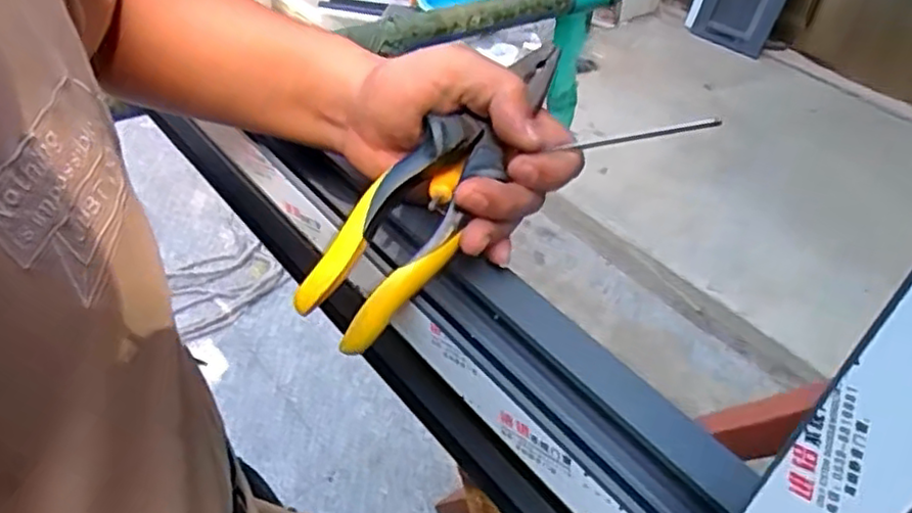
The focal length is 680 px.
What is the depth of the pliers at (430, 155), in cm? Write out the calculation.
Opposite edges: (520, 58), (310, 312)
Physical size parallel to the image plane ~ 17.6 cm
Size in the image = sqrt((520 - 310)**2 + (312 - 58)**2) = 330 px
Distance from the camera = focal length * physical size / size in the image = 680 * 17.6 / 330 = 36.3 cm
